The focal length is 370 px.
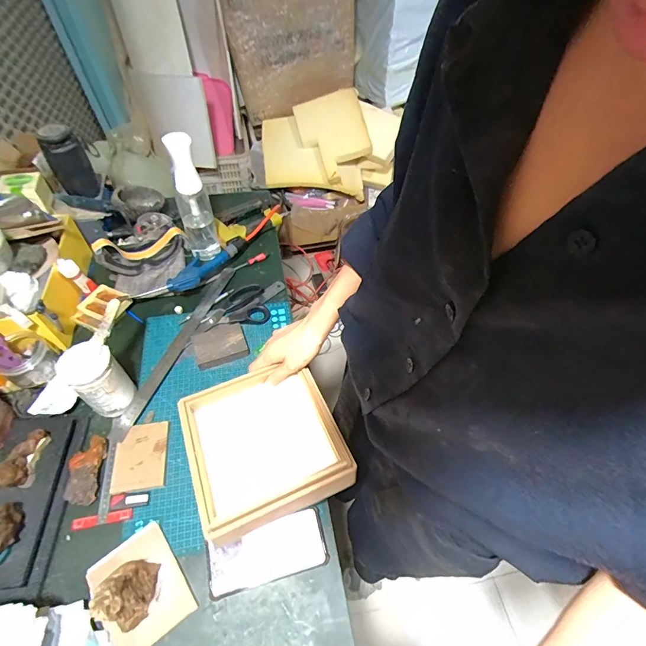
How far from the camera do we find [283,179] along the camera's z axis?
1574 mm

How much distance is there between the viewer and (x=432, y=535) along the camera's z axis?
1.516ft

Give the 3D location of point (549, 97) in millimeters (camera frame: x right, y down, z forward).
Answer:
(107, -106, 175)

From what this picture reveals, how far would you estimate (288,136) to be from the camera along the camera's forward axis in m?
1.61

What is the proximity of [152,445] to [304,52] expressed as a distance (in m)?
1.58

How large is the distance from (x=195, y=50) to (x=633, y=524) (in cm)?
187.4

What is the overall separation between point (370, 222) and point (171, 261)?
58.2 cm

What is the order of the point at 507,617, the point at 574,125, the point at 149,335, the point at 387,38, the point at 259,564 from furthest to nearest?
the point at 387,38 > the point at 507,617 > the point at 149,335 > the point at 259,564 > the point at 574,125

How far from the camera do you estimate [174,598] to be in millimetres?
504

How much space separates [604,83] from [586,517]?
0.679ft

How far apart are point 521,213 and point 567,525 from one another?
171 millimetres

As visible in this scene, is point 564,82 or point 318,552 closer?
point 564,82

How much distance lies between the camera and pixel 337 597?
517 millimetres

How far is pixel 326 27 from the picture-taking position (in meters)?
1.43

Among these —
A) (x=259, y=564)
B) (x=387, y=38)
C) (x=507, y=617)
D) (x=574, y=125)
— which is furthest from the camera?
(x=387, y=38)

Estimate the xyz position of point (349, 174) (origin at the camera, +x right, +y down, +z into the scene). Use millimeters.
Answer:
(116, -653, 1627)

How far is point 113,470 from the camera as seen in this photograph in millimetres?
594

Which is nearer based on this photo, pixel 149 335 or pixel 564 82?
pixel 564 82

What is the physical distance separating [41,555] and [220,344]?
0.41 meters

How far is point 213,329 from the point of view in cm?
76.3

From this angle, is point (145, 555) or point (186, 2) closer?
point (145, 555)

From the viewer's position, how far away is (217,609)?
50.2 centimetres

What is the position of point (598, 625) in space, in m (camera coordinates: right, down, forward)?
(0.219, 0.241, 0.295)
